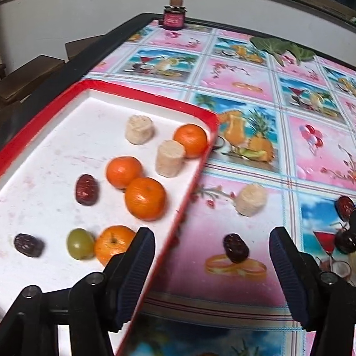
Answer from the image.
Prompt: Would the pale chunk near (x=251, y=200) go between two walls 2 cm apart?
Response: no

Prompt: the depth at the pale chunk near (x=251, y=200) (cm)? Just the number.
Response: 21.1

